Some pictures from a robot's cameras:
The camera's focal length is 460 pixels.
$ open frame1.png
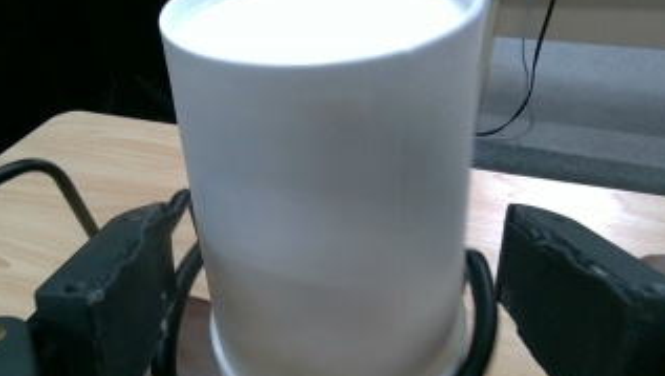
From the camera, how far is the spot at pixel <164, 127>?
The camera is 445 millimetres from the spot at pixel <164, 127>.
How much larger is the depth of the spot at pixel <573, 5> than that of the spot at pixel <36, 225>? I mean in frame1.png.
892 millimetres more distance.
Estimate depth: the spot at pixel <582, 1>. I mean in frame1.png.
The depth is 1222 millimetres.
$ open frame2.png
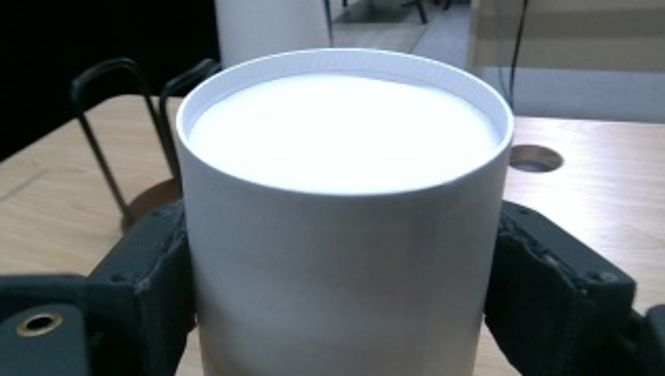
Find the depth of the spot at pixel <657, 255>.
I'd estimate 308 millimetres.
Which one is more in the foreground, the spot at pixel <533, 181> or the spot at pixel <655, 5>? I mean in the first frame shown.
The spot at pixel <533, 181> is nearer the lens.
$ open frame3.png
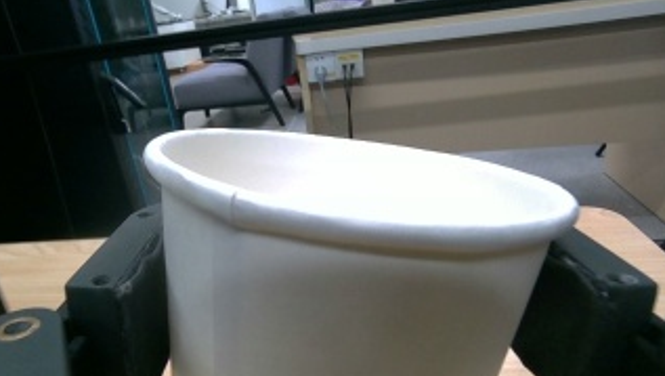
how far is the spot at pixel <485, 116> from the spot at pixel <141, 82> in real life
Looks like 1183 millimetres.
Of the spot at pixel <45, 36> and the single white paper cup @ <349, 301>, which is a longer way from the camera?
The spot at pixel <45, 36> is deeper.
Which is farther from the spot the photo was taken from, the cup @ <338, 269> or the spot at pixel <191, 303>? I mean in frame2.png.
The spot at pixel <191, 303> is the more distant one.
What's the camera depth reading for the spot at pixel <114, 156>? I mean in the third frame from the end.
Depth: 408 millimetres.
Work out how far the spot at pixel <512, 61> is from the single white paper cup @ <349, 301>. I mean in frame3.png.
It comes to 1457 millimetres.
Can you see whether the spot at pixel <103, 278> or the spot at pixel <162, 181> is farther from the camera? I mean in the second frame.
The spot at pixel <162, 181> lies farther out.
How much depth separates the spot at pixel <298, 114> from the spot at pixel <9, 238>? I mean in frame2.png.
Depth difference is 300 millimetres.
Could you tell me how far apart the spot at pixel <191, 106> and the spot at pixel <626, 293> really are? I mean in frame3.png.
~3316 millimetres
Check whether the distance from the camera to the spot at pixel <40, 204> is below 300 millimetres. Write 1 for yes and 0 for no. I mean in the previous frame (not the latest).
0
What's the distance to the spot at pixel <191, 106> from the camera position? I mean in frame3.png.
It's roughly 3163 millimetres from the lens.
